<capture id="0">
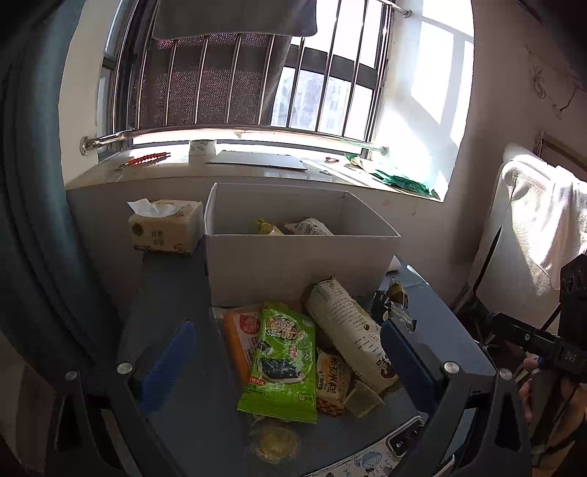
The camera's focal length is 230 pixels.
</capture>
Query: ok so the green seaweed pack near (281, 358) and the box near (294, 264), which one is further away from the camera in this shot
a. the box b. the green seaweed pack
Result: a
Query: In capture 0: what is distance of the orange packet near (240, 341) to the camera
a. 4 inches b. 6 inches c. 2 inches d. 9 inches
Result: d
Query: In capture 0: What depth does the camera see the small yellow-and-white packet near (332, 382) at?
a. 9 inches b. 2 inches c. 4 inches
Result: a
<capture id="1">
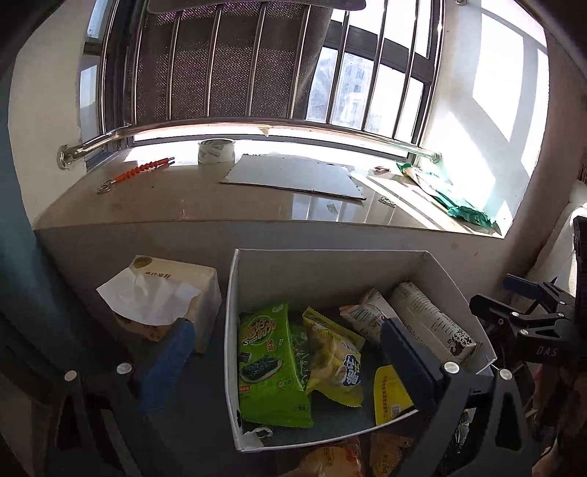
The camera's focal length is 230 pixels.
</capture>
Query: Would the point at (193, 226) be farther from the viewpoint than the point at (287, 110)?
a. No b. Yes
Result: a
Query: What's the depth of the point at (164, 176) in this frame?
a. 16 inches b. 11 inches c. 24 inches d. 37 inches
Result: a
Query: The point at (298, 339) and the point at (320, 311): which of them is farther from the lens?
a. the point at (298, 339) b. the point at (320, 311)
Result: b
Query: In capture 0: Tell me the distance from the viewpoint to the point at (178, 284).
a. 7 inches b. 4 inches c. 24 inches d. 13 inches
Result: d
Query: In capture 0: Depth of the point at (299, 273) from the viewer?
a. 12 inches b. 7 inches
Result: a
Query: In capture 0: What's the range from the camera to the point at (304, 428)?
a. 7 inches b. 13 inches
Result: a
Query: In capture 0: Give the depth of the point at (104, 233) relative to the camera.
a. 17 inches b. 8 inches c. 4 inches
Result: a
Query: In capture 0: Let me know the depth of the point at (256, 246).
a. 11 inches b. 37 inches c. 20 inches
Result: a
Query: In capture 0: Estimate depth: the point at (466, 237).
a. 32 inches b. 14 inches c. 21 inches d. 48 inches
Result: a
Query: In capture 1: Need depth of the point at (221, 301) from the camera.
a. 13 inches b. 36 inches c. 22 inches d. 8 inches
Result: a
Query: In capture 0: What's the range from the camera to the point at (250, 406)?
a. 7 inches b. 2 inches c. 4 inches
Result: a
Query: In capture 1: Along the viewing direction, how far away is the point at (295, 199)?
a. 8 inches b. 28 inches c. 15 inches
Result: c
